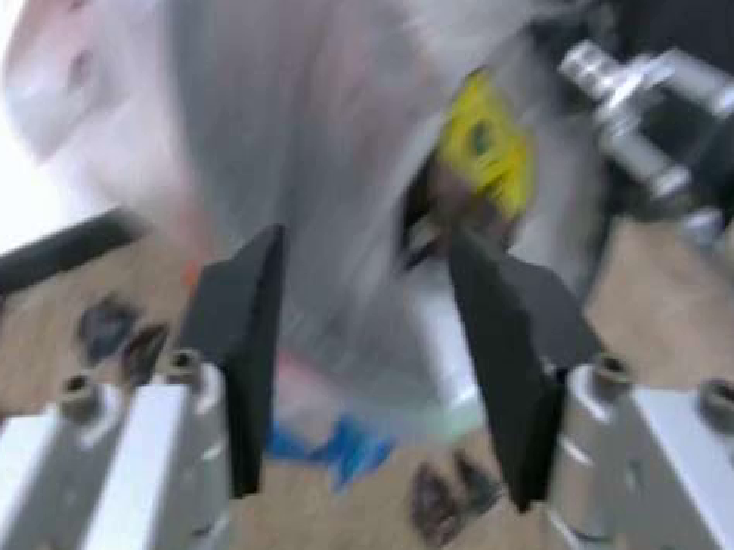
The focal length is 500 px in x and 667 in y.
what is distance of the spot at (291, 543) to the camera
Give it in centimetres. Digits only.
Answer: 52.1
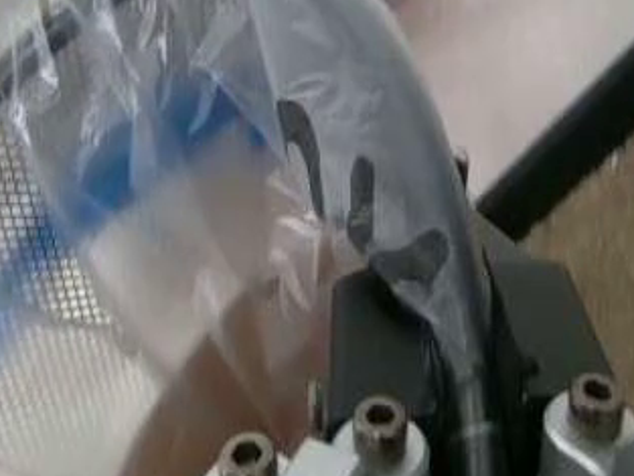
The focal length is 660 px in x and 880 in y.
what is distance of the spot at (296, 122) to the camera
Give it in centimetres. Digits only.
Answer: 11.4
